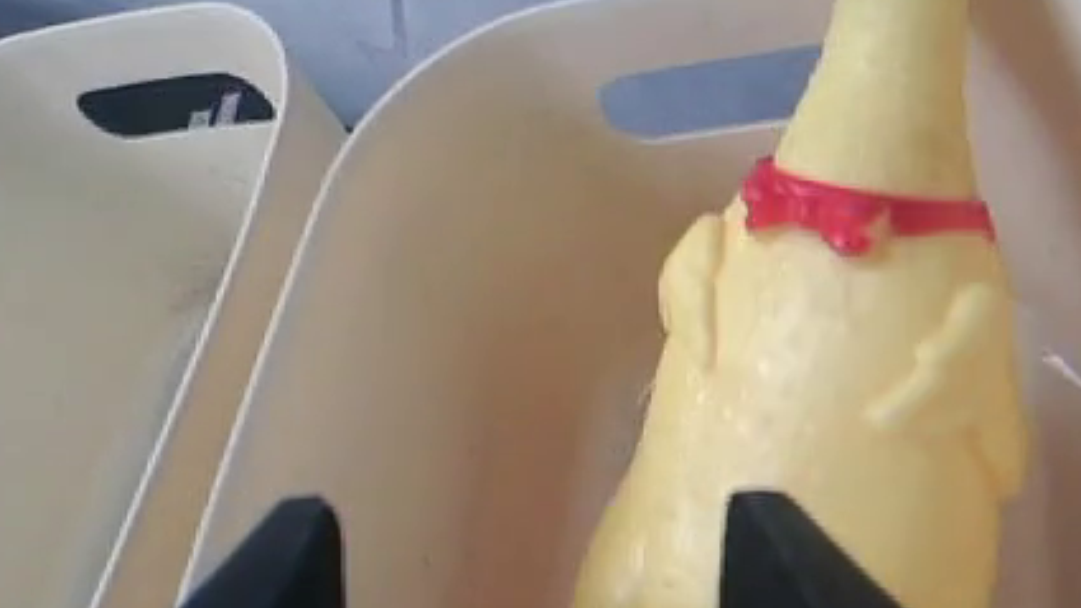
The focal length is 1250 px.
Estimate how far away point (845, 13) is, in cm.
24.8
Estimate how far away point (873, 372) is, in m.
0.237
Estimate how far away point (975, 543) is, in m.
0.242
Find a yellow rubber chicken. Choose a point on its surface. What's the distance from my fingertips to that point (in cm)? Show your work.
Where the fingertips would meet: pixel (523, 583), depth ~ 12.0 cm
Yellow rubber chicken: pixel (835, 367), depth ~ 24.1 cm
Ahead = object depth - fingertip depth = 24.1 - 12.0 = 12.1 cm
Right of the fingertips ~ 5.9 cm
Down from the fingertips ~ -0.9 cm
Straight-line distance = sqrt(ahead**2 + right**2 + down**2) = sqrt(12.1**2 + 5.9**2 + (-0.9)**2) = 13.5 cm
